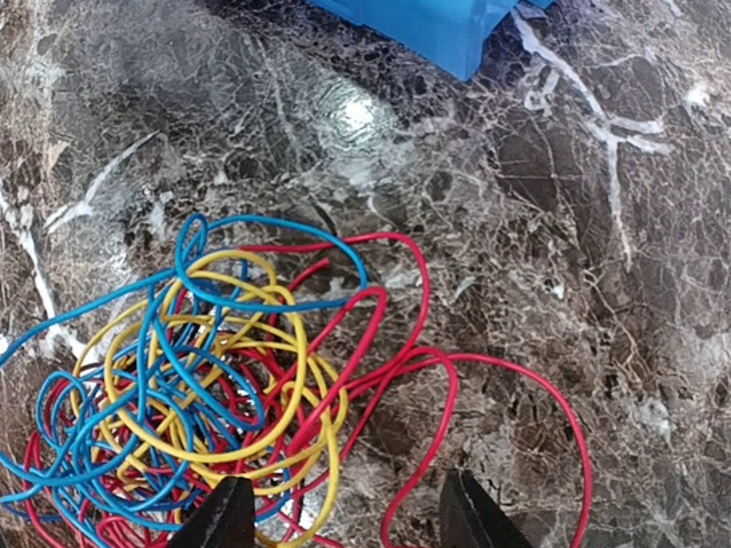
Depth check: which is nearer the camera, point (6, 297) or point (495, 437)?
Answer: Point (495, 437)
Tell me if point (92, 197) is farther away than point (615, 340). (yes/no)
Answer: Yes
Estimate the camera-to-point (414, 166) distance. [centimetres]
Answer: 15.1 cm
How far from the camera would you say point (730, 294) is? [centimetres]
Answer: 12.6 cm
